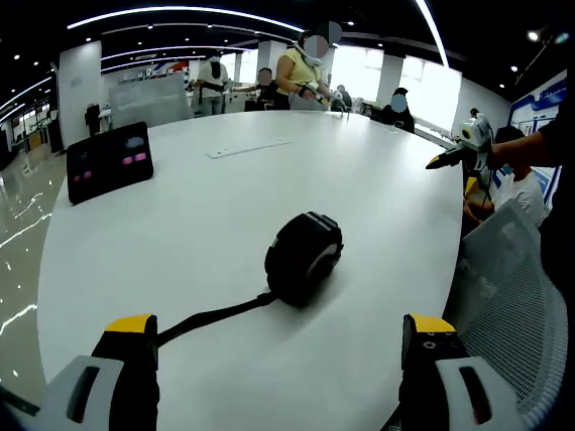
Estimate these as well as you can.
Query: Less than 30 cm from the camera: is that where pixel (165, 305) is? Write 1 for yes and 0 for no.
Result: 1
Query: Less than 7.1 cm from the camera: is that where pixel (214, 396) is? Write 1 for yes and 0 for no.
Result: 0
Query: Less than 11 cm from the camera: is that where pixel (122, 237) is? Write 1 for yes and 0 for no.
Result: 0
Query: Less than 20 cm from the camera: is that where pixel (439, 240) is? Write 1 for yes and 0 for no.
Result: 0
Query: Less than 90 cm from the camera: is that where pixel (266, 191) is? Write 1 for yes and 0 for no.
Result: 1
